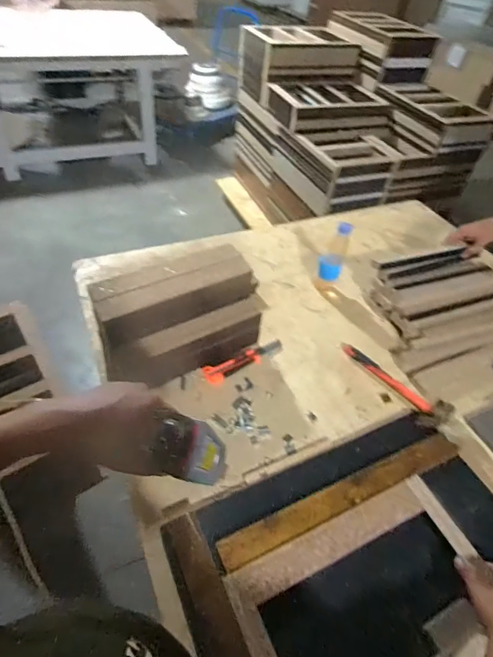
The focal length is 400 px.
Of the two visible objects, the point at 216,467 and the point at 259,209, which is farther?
the point at 259,209

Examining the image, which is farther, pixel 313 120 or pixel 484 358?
pixel 313 120

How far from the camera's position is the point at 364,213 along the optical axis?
1432mm

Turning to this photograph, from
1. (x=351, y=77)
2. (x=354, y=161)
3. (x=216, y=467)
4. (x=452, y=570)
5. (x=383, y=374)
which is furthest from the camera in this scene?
(x=351, y=77)

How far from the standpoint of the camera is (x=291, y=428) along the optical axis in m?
0.790

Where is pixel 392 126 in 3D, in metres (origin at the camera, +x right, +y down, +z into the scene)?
(0.784, -1.085, 2.137)

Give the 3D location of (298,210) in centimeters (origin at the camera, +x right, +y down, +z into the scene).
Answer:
(29.7, -67.1, 226.5)

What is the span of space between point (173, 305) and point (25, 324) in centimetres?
73.5

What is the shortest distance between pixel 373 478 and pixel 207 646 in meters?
0.358

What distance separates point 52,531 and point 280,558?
360 millimetres

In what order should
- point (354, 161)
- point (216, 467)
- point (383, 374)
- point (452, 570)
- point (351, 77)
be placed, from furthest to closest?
point (351, 77) > point (354, 161) > point (383, 374) > point (452, 570) > point (216, 467)

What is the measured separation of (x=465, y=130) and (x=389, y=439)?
1.887 meters

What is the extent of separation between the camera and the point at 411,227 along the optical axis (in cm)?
141.8

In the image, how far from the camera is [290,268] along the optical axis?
1134 millimetres

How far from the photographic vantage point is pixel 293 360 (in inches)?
35.53

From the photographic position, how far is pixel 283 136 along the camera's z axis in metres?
2.167

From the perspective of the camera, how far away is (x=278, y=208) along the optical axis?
8.037 feet

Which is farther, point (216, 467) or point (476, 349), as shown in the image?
point (476, 349)

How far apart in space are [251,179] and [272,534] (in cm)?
247.0

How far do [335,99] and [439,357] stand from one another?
72.35 inches

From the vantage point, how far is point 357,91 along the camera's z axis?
230.7 centimetres

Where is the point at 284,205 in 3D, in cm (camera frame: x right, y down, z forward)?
(22.5, -74.0, 238.6)

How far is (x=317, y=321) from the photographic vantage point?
99.8cm
